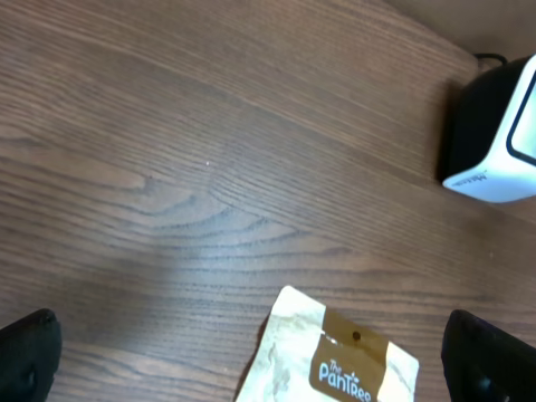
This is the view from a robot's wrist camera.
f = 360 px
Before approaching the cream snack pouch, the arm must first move 6.2cm right and 16.6cm down.
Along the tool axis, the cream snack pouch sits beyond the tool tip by 13.0cm.
